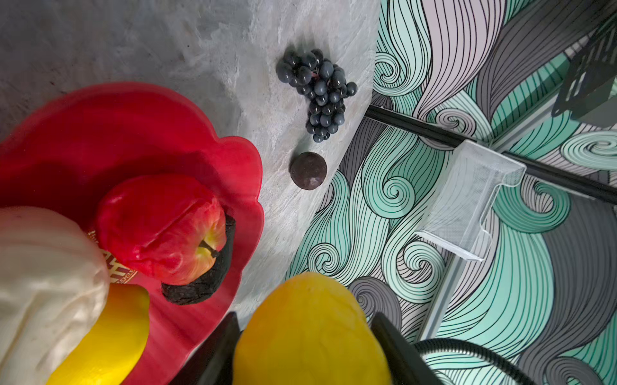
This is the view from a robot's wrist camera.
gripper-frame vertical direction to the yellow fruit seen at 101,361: down
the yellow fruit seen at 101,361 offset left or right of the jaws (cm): left: 11.1
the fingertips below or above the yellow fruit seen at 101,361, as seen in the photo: above
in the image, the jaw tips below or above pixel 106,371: above
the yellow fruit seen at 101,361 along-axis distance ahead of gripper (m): 0.009
